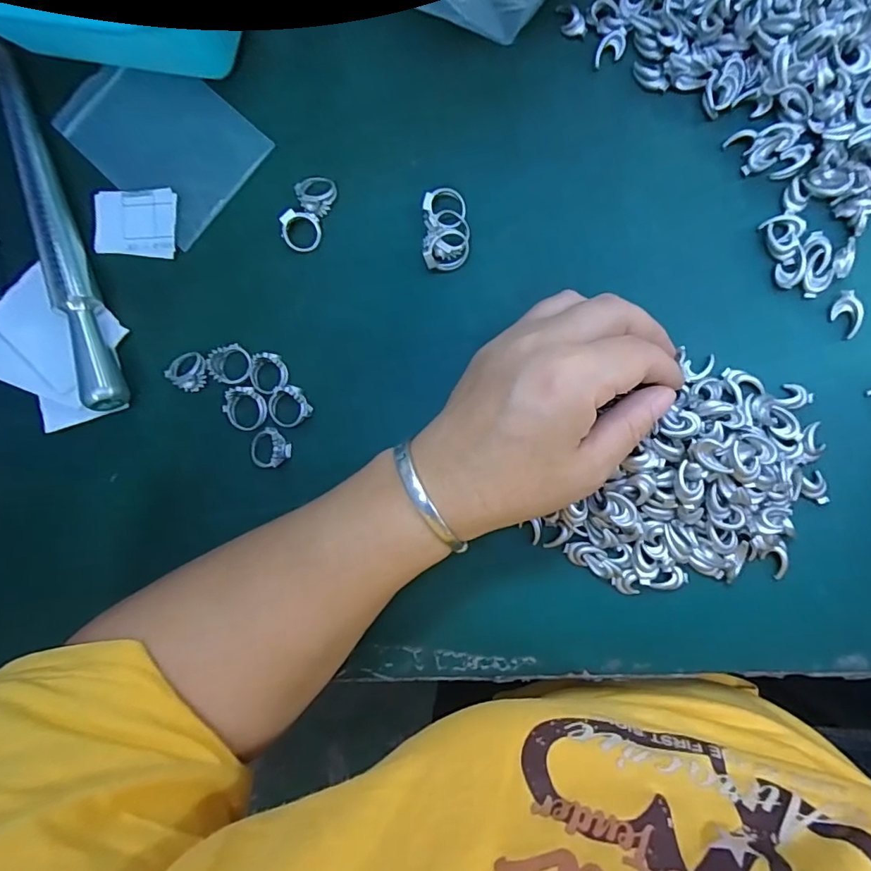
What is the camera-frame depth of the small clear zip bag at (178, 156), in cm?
29.3
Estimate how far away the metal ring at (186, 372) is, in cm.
28.3
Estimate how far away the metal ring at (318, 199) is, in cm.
27.9
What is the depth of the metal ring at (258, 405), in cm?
27.7
